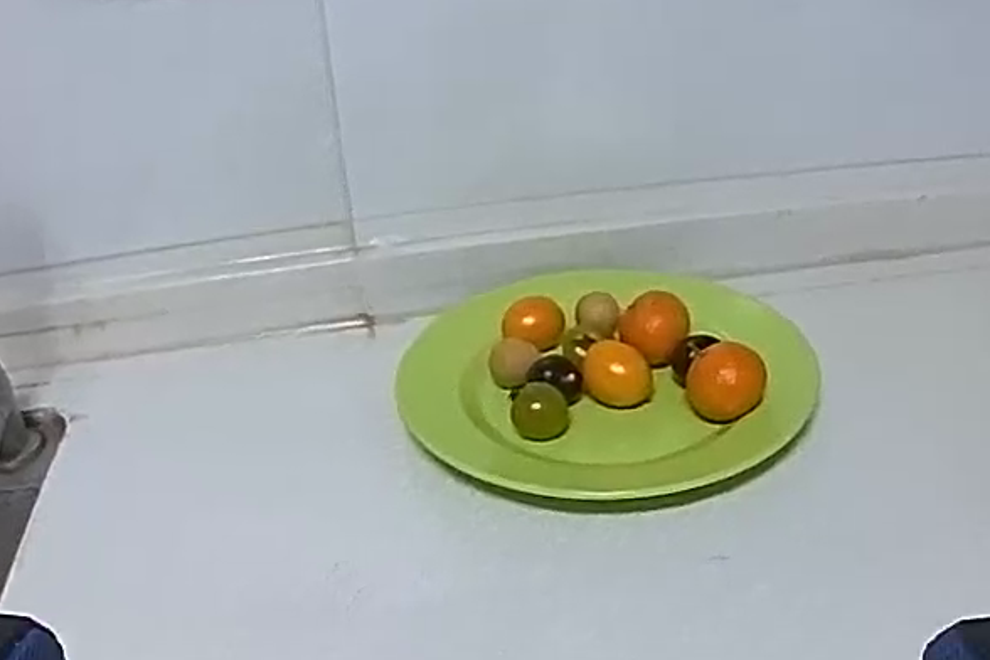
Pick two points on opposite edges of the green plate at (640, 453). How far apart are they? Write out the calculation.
True size ≈ 21.9 cm
Opposite edges: (396, 386), (819, 386)
Size in pixels = 819 - 396 = 423 px
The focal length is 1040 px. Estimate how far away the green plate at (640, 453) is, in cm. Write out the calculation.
Depth = focal length × true size / size in pixels = 1040 × 21.9 / 423 = 53.8 cm
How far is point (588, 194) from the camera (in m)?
0.64
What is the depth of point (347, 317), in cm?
64.3
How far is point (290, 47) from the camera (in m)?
0.57
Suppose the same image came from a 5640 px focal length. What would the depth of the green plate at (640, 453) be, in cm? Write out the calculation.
Depth = focal length × true size / size in pixels = 5640 × 21.9 / 423 = 292.0 cm
